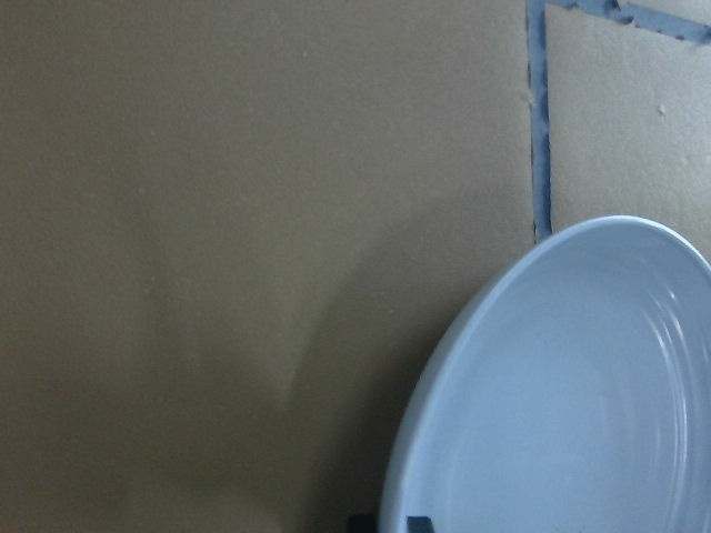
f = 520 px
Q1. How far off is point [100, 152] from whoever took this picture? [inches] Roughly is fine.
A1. 5

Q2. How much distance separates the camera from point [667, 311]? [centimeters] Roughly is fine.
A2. 22

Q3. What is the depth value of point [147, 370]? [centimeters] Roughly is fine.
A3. 13

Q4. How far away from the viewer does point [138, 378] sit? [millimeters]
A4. 133

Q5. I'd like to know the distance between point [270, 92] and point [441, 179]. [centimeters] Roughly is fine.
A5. 6

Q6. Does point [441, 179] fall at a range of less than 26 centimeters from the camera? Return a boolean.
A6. True

